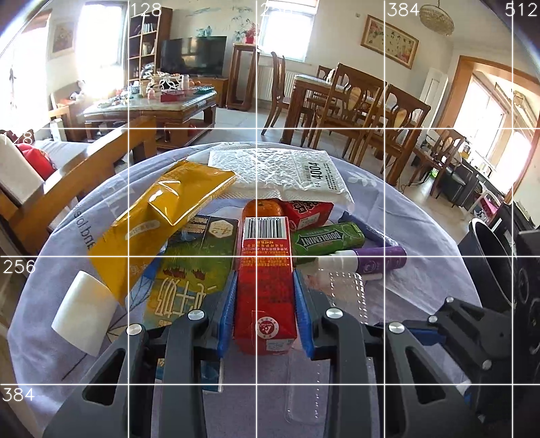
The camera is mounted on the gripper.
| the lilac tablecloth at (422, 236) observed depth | 24.6 centimetres |
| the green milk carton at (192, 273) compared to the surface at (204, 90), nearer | the green milk carton at (192, 273) |
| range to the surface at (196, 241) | 14.6 centimetres |
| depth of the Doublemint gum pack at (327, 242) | 18.1 centimetres |
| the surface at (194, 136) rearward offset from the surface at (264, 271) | 171.1 centimetres |
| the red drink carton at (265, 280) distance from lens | 10.3 centimetres |
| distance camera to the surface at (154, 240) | 12.8 centimetres |
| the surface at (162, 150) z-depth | 169.9 centimetres |
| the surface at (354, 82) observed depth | 126.8 centimetres |
